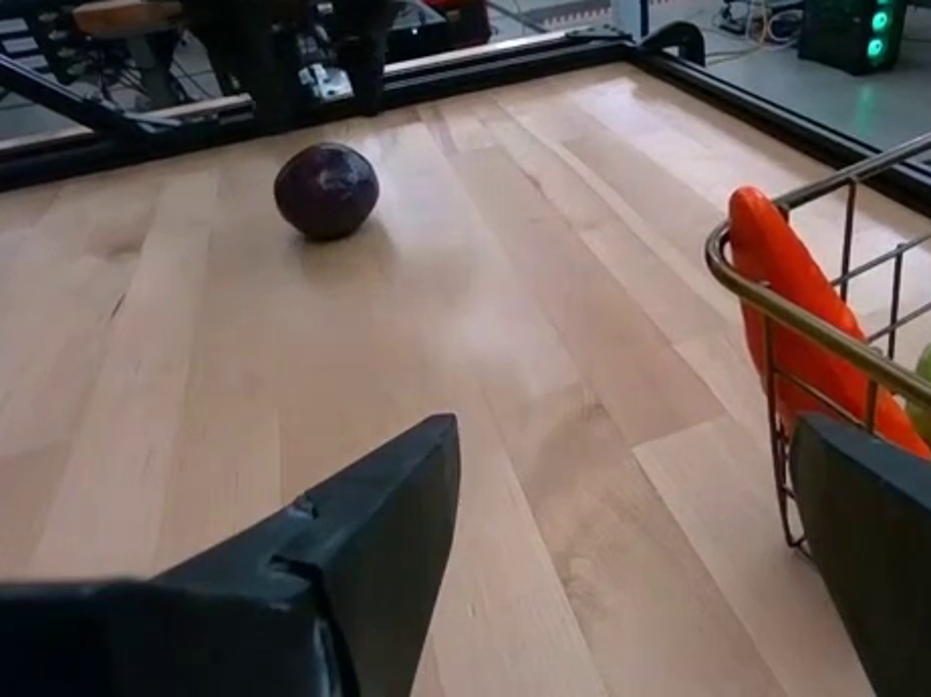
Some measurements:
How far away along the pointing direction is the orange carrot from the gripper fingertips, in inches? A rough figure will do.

approx. 2in

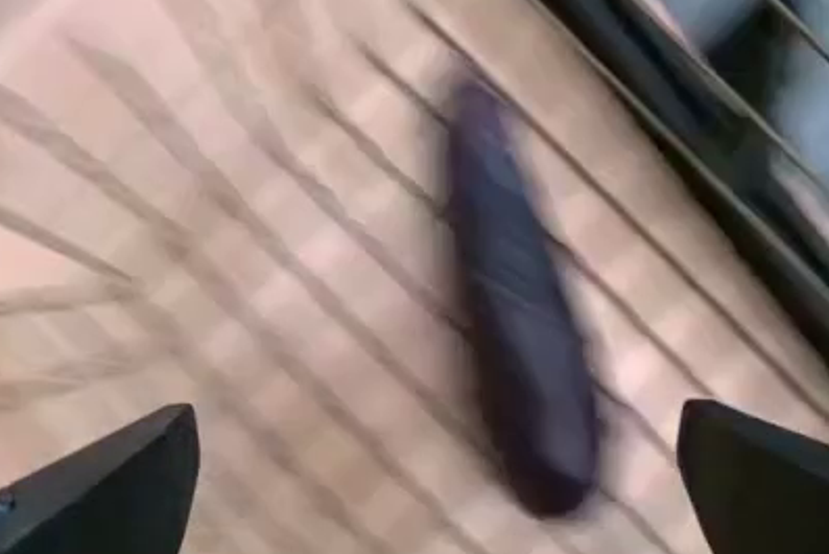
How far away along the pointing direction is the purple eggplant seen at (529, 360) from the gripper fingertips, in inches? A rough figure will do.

approx. 4in

